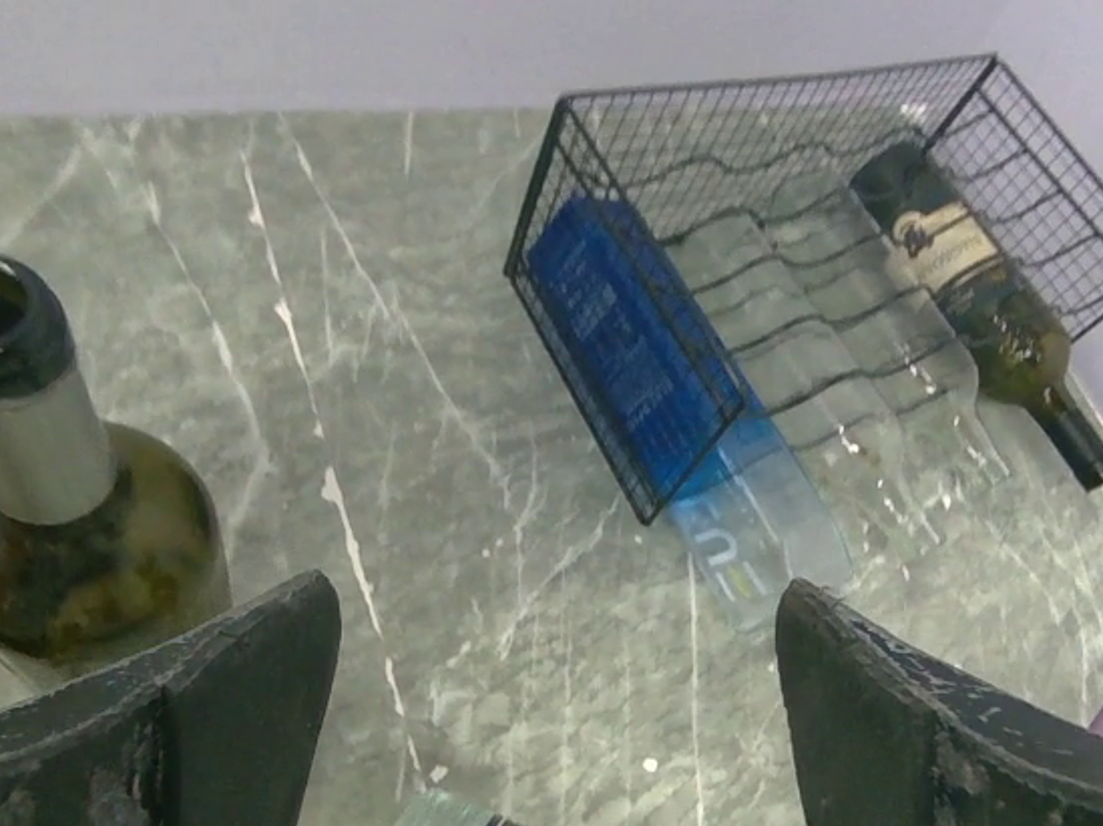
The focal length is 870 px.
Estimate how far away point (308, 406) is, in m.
0.495
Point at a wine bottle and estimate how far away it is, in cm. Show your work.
Pixel: (1003, 320)
Opposite edges: (888, 147), (1101, 483)
Span in pixels = √((1101 - 888)² + (483 - 147)²) = 398 px
True span ≈ 29.8 cm
Distance = focal length · true span / span in pixels = 870 · 29.8 / 398 = 65.1 cm
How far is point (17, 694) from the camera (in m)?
0.388
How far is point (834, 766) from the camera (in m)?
0.113
